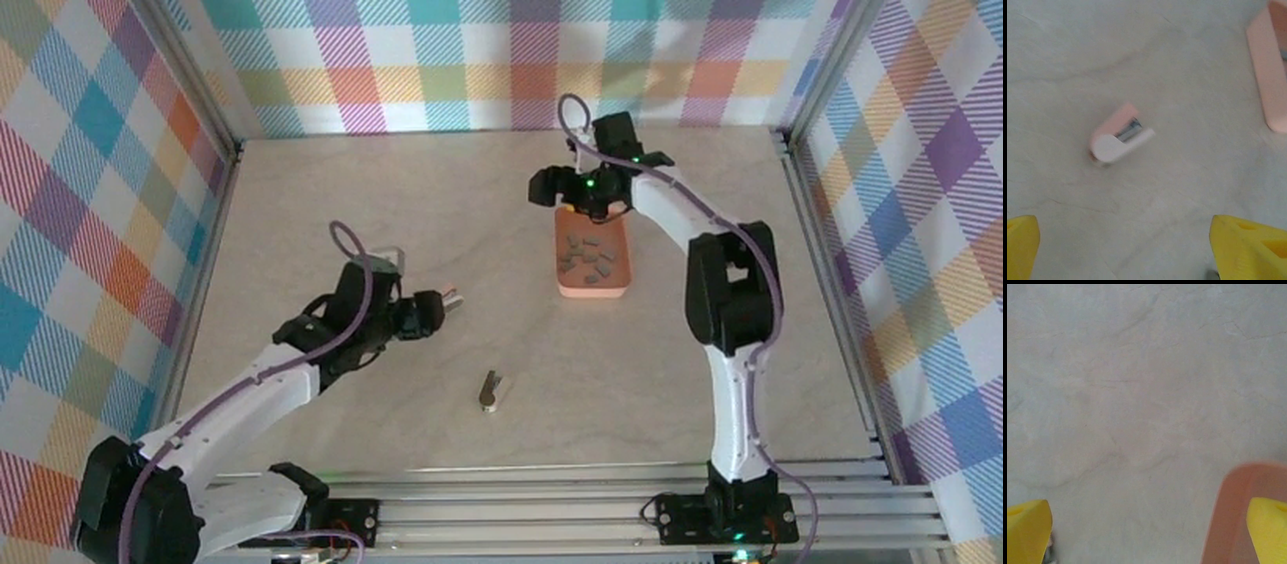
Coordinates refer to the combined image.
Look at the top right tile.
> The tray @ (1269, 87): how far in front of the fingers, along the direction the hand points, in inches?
8.7in
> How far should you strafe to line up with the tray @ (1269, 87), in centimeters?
18.6cm to the right
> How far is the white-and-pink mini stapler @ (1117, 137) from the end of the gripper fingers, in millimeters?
122mm
